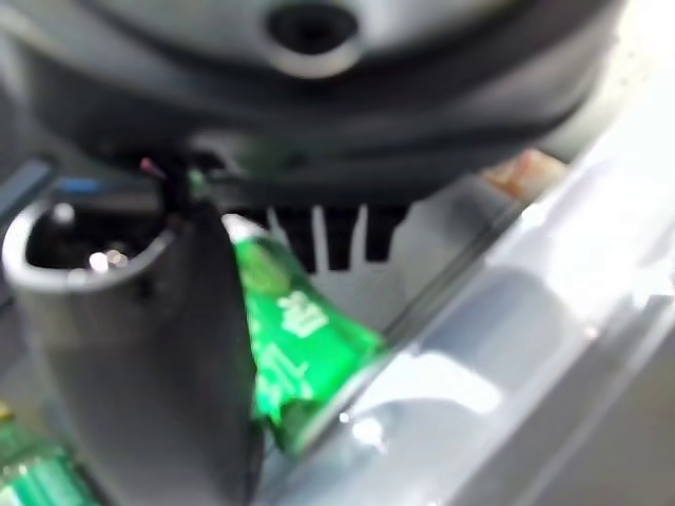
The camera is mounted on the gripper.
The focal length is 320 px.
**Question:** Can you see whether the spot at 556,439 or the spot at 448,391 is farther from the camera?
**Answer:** spot at 556,439

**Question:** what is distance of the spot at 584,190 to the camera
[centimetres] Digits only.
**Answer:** 7.1

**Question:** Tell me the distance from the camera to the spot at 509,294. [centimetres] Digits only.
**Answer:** 6.8

